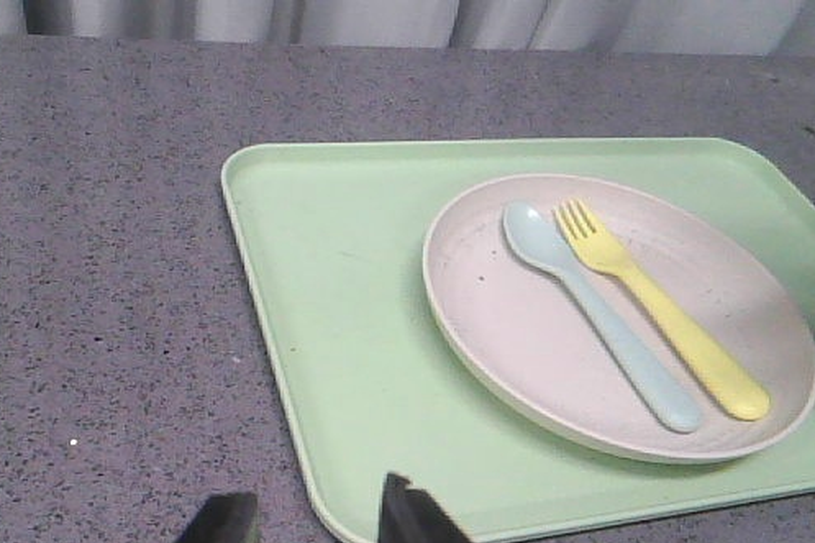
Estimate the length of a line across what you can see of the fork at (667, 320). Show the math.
True size ≈ 15.9 cm
Opposite edges: (559, 208), (761, 417)
Size in pixels = √((761 - 559)² + (417 - 208)²) = 291 px
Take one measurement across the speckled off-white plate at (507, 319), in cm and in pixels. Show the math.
True size ≈ 19.5 cm
Opposite edges: (430, 227), (805, 415)
Size in pixels = √((805 - 430)² + (415 - 227)²) = 419 px
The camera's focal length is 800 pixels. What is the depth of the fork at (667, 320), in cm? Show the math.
Distance = focal length · true size / size in pixels = 800 · 15.9 / 291 = 43.7 cm
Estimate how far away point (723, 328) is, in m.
0.437
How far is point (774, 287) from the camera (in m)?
0.434
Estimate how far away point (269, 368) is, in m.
0.375
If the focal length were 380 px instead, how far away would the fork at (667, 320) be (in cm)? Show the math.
Distance = focal length · true size / size in pixels = 380 · 15.9 / 291 = 20.8 cm
